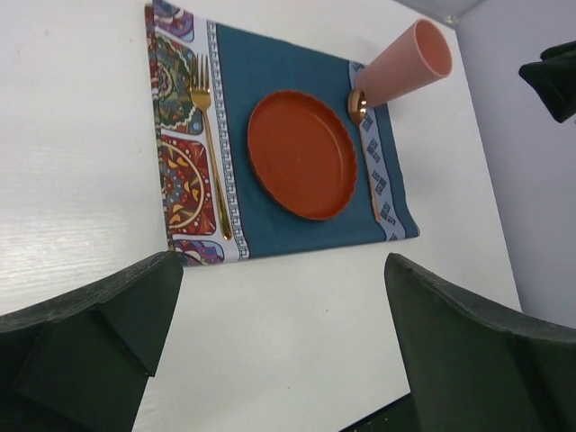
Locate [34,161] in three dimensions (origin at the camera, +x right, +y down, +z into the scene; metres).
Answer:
(-0.224, -0.050, 0.302)

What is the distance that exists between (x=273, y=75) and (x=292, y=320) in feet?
1.054

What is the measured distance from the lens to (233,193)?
15.78 inches

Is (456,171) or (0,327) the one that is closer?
(0,327)

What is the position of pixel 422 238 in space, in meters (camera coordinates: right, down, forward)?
(0.221, 0.032, 0.594)

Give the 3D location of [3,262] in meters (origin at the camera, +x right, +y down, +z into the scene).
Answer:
(-0.230, 0.034, 0.278)

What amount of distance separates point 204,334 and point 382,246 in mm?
297

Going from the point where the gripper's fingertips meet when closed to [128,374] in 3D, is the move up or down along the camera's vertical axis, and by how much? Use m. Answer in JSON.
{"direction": "down", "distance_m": 0.032}

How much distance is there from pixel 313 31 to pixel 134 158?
35.3cm

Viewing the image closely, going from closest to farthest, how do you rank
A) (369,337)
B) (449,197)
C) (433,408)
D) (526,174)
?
(433,408) → (369,337) → (449,197) → (526,174)

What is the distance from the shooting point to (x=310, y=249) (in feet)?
1.454

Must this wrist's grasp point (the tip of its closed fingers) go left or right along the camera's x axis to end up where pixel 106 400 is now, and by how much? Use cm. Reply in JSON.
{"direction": "left", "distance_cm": 4.7}

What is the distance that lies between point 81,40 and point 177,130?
122mm

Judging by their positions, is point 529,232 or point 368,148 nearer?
point 368,148

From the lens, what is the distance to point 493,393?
0.071 meters

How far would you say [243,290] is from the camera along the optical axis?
0.391 metres

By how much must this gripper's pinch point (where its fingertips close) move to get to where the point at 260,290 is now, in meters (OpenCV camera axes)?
(-0.031, 0.065, 0.254)

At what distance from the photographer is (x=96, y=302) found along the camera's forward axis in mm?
91

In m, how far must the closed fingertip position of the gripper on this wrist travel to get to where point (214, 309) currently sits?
0.244

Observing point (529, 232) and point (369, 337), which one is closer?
point (369, 337)

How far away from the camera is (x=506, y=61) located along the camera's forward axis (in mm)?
780

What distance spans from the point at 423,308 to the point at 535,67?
38.7cm

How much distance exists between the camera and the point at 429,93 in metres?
0.699

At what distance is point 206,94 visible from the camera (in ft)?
1.336

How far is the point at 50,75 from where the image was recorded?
323 millimetres

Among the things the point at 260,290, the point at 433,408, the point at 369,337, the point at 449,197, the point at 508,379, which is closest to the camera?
the point at 508,379

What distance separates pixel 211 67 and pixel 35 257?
0.905 ft
